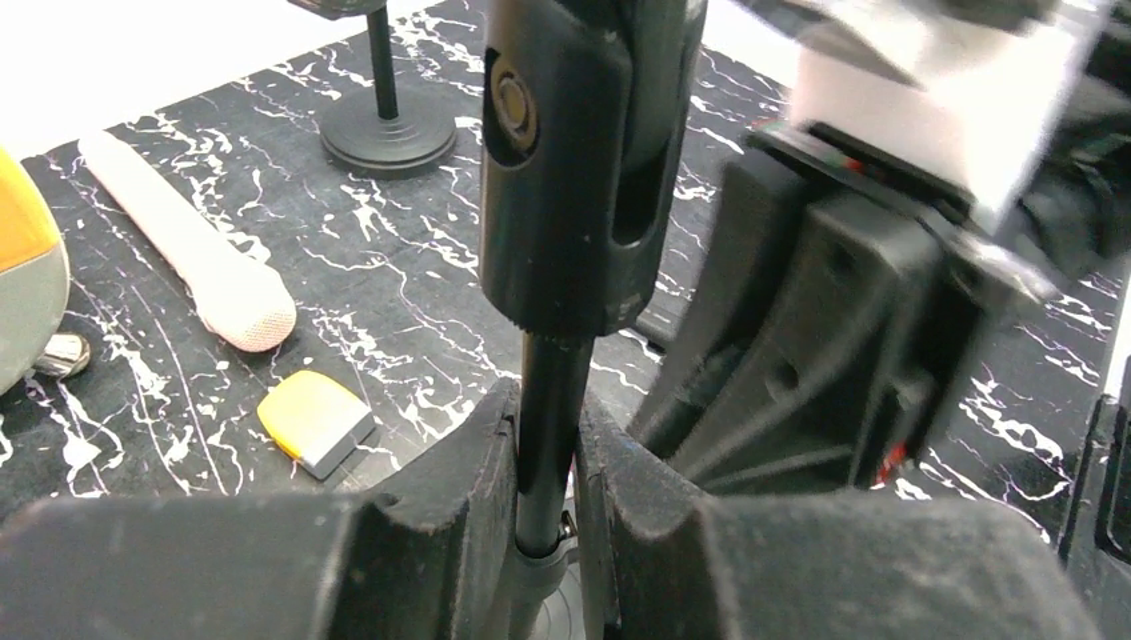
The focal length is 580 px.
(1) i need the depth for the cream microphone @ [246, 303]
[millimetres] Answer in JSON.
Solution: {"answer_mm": 325}
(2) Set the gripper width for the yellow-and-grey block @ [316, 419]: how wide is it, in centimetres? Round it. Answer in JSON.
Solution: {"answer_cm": 5}
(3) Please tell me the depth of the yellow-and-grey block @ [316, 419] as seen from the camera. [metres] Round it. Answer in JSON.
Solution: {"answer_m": 0.31}
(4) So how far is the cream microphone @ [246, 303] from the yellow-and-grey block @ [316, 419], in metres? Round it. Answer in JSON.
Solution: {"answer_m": 0.08}
